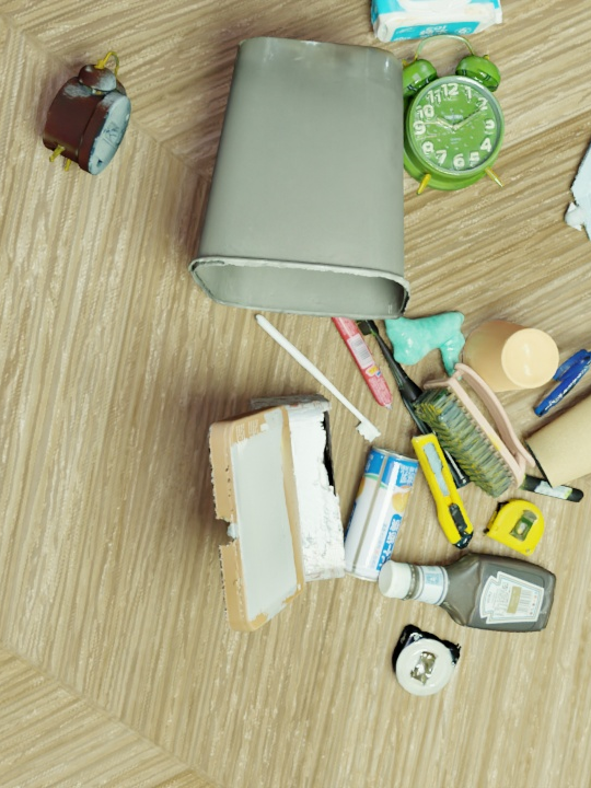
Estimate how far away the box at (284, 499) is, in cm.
93.5
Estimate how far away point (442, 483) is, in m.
1.052
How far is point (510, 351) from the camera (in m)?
0.995
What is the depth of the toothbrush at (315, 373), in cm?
105.2
